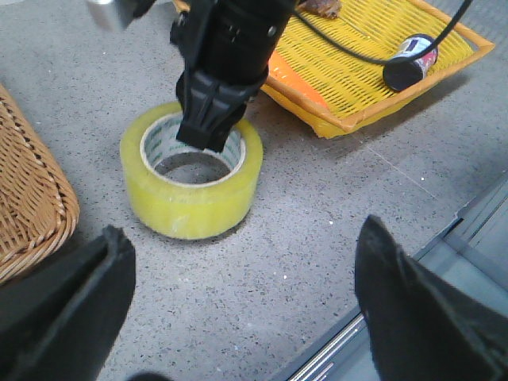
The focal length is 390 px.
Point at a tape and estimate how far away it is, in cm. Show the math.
Location: (184, 210)
Edge pixels: (121, 156), (254, 190)
Size in pixels = sqrt((254 - 121)^2 + (190 - 156)^2) = 137 px
Real size ≈ 10.7 cm
Depth = focal length * real size / size in pixels = 390 * 10.7 / 137 = 30.5 cm
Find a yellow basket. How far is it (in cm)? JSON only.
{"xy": [373, 27], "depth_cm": 57.5}
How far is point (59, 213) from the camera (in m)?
0.260
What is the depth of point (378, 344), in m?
0.094
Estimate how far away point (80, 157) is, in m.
0.385
